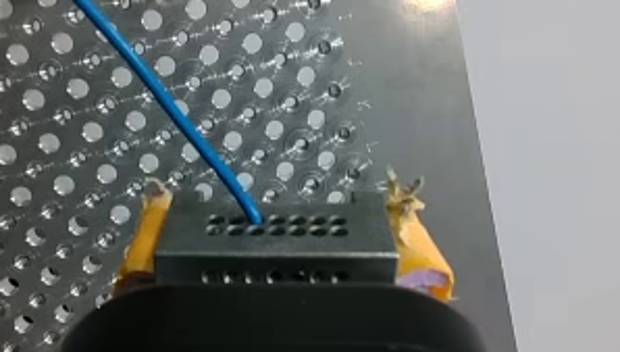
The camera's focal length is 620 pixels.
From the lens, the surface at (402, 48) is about 12 inches away.
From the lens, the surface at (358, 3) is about 12 inches away.
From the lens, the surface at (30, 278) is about 13 inches away.
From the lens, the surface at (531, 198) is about 14 inches away.
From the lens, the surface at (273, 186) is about 13 inches away.
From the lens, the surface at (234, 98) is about 12 inches away.
